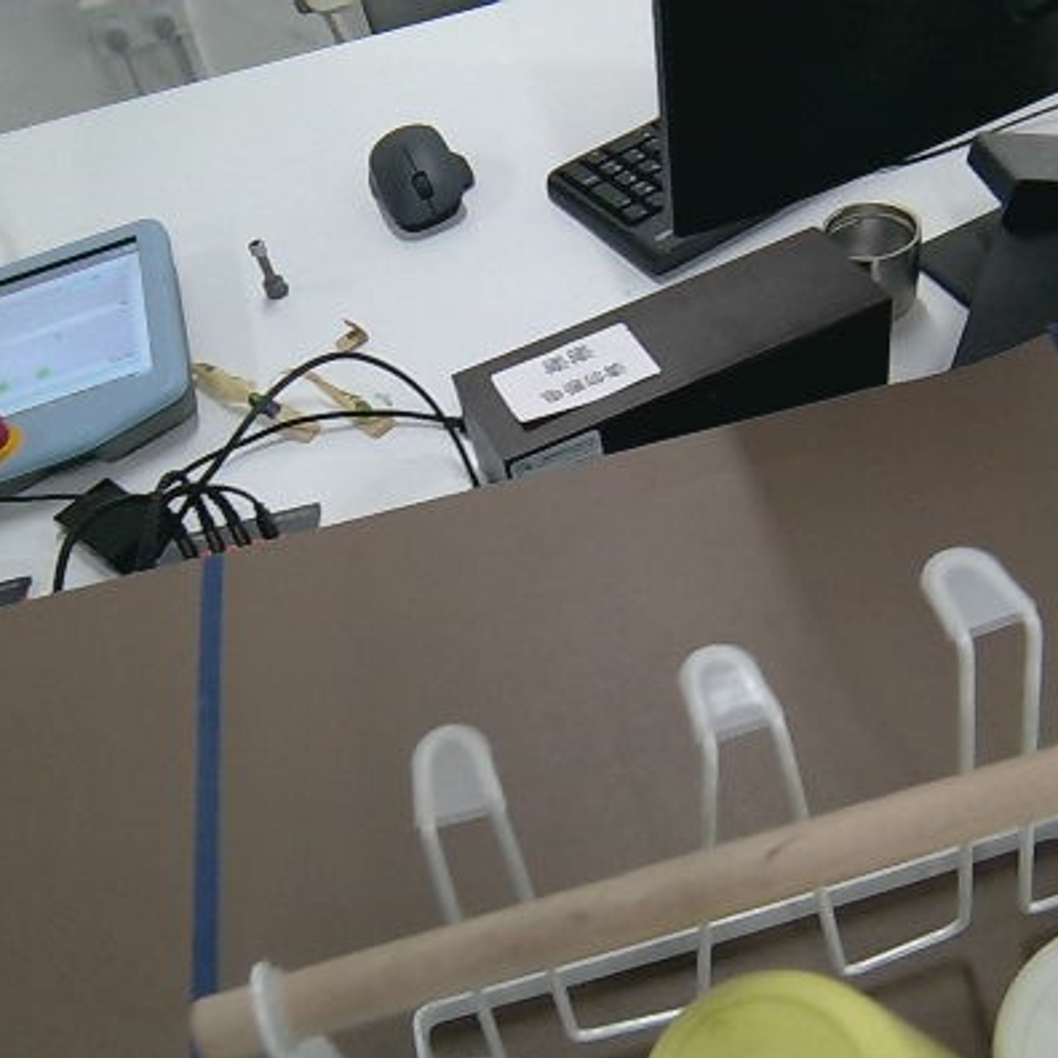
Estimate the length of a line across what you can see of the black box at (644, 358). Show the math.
Actual span ≈ 23.1 cm
Edges: (460, 406), (885, 297)
Span in pixels = √((885 − 460)² + (406 − 297)²) = 439 px
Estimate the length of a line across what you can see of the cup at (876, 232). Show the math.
Actual span ≈ 5.8 cm
Edges: (854, 203), (915, 281)
Span in pixels = √((915 − 854)² + (281 − 203)²) = 99 px
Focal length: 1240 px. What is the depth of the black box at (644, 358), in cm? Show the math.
Distance from the camera = focal length × actual span / span in pixels = 1240 × 23.1 / 439 = 65.2 cm
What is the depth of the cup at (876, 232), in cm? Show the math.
Distance from the camera = focal length × actual span / span in pixels = 1240 × 5.8 / 99 = 72.6 cm
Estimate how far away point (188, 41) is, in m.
2.230
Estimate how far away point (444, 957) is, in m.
0.238
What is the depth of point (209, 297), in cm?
88.2
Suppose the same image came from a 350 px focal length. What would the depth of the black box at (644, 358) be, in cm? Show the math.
Distance from the camera = focal length × actual span / span in pixels = 350 × 23.1 / 439 = 18.4 cm
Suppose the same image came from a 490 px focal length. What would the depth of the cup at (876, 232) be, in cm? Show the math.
Distance from the camera = focal length × actual span / span in pixels = 490 × 5.8 / 99 = 28.7 cm
